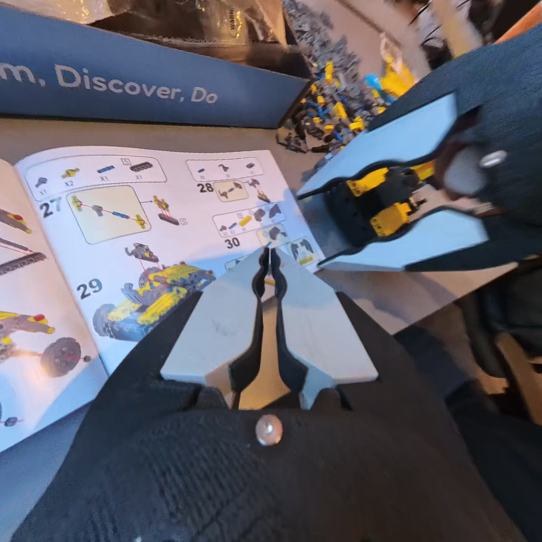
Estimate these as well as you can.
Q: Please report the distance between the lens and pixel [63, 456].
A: 10.1 centimetres
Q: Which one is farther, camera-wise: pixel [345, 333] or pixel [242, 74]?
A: pixel [242, 74]
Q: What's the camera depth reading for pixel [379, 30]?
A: 50.7 centimetres
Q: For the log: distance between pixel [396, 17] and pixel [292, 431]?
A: 96.4 centimetres
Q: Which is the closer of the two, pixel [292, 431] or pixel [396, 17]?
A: pixel [292, 431]
